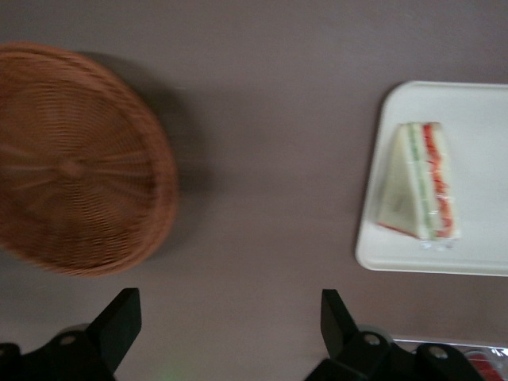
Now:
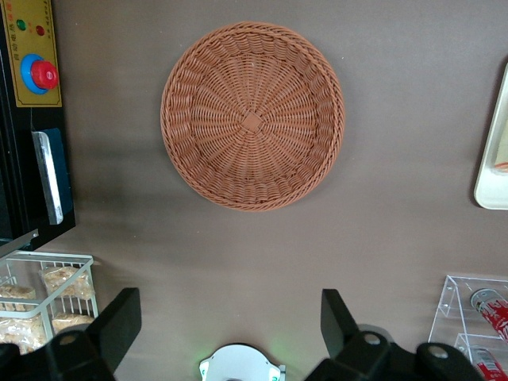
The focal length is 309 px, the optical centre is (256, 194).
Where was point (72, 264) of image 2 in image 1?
out of view
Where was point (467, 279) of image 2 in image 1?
hidden
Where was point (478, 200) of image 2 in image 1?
[360, 259]
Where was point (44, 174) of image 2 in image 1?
out of view
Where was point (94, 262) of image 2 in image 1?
out of view
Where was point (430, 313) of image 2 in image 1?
hidden
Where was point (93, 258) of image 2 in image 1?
out of view
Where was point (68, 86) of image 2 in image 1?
out of view
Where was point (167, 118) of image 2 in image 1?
out of view
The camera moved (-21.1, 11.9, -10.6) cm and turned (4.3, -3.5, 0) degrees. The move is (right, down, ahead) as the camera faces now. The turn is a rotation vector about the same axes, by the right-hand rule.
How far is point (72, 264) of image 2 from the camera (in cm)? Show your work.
Same point in image 1: out of view, so can't triangulate
Depth by eye: about 65.5 cm
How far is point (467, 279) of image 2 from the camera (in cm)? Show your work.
Same point in image 1: hidden, so can't triangulate
Depth by eye: about 60.1 cm
